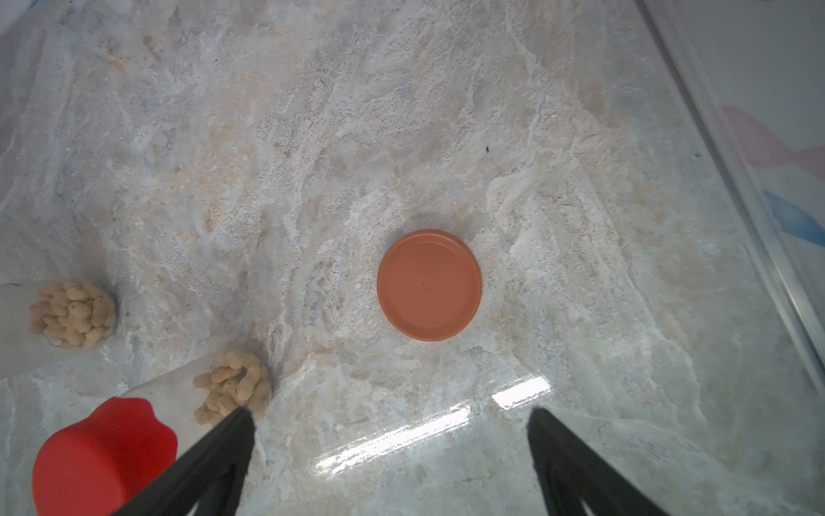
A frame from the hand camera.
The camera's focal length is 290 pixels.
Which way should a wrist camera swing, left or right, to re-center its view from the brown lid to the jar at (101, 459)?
left
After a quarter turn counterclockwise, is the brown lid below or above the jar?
above
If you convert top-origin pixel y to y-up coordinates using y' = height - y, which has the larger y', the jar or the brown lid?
the brown lid
